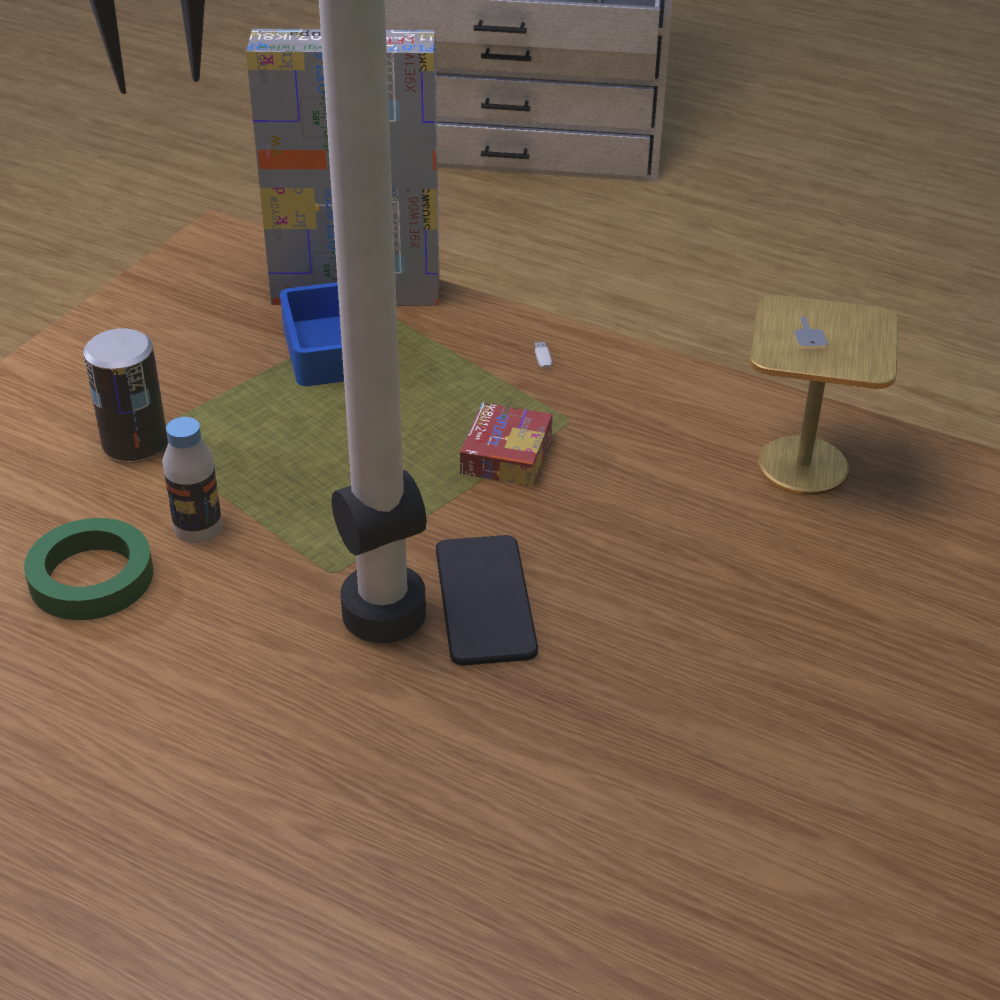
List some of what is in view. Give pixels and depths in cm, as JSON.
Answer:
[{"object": "box", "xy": [506, 444], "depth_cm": 154.5}]

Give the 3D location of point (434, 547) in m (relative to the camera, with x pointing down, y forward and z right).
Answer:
(0.045, 1.472, -0.062)

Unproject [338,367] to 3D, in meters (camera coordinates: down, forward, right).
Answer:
(-0.141, 1.660, -0.172)

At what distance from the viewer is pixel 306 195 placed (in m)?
1.695

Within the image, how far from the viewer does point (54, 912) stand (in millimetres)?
1158

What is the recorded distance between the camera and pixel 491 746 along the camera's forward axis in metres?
1.285

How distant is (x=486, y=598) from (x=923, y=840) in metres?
0.430

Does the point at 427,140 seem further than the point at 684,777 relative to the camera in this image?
Yes

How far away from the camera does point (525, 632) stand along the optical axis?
1.375m

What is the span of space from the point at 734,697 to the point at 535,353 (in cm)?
52.9

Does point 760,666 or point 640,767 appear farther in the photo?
point 760,666

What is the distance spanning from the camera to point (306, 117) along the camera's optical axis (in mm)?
1636

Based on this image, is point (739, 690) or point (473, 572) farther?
point (473, 572)

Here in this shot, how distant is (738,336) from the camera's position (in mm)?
2881

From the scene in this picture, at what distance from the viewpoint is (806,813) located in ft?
4.053

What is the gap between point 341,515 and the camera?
131.3cm

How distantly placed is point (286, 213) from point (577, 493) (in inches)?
18.52

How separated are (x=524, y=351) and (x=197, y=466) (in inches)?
17.58
